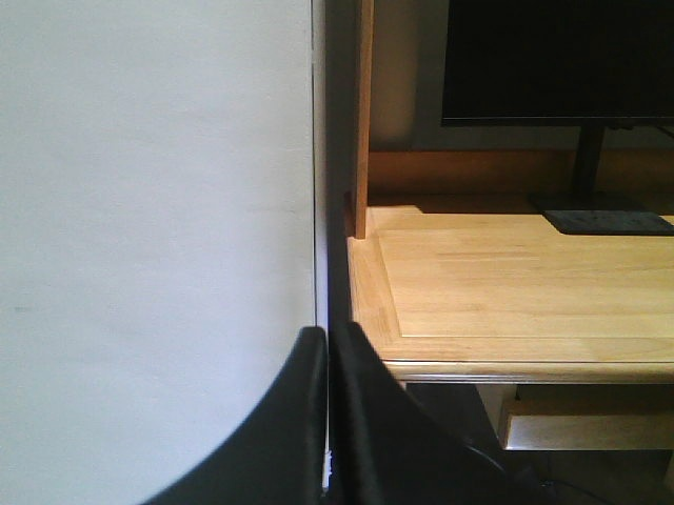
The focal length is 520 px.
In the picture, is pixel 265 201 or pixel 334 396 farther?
pixel 265 201

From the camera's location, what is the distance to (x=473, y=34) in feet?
2.41

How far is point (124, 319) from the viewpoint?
0.82 m

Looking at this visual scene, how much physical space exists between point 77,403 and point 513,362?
718 millimetres

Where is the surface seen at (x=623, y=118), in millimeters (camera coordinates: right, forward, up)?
(450, 793, 169)

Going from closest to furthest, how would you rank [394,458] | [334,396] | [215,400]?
1. [394,458]
2. [334,396]
3. [215,400]

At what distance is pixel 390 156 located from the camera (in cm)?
95.5

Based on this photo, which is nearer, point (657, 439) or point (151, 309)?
point (657, 439)

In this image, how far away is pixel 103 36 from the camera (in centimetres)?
65.9

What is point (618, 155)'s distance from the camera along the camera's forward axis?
95.4 cm

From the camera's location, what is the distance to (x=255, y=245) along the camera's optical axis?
77.6 centimetres

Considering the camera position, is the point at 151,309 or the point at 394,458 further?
the point at 151,309

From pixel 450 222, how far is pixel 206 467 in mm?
796

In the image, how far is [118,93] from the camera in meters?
0.69

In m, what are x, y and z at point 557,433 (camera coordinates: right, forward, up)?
(0.234, 0.530, -0.205)

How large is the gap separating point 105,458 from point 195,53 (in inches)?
27.83

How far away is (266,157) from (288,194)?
0.198 ft

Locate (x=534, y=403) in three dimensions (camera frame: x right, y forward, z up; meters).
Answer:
(0.211, 0.531, -0.174)

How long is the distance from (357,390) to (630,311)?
0.59 metres

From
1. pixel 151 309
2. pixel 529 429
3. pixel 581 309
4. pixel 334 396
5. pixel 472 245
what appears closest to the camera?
pixel 334 396

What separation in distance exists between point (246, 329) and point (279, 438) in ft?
2.54

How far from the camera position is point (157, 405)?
2.895 feet

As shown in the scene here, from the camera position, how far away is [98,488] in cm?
94.7
